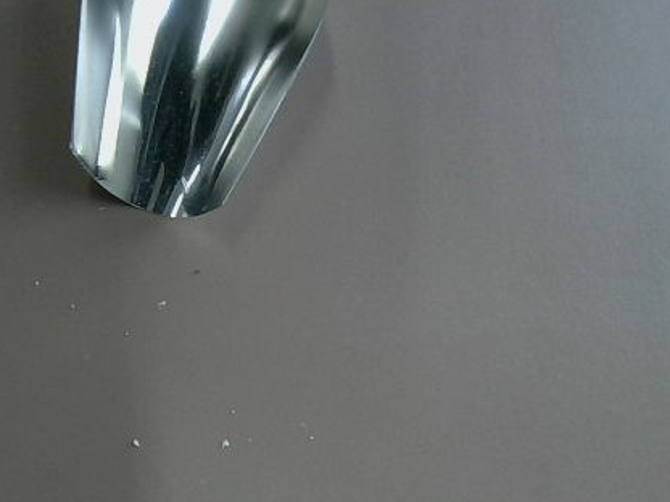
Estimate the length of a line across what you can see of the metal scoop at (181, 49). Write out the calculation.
Real span ≈ 9.2 cm
Opposite edges: (78, 42), (303, 58)
Apparent span = √((303 − 78)² + (58 − 42)²) = 226 px
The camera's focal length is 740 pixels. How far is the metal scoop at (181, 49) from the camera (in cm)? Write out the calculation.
Distance from the camera = focal length × real span ÷ apparent span = 740 × 9.2 ÷ 226 = 30.1 cm
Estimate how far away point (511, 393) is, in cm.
33.1
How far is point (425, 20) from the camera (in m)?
0.332
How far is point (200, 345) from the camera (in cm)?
32.9
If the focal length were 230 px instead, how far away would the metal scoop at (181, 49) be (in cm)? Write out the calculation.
Distance from the camera = focal length × real span ÷ apparent span = 230 × 9.2 ÷ 226 = 9.4 cm
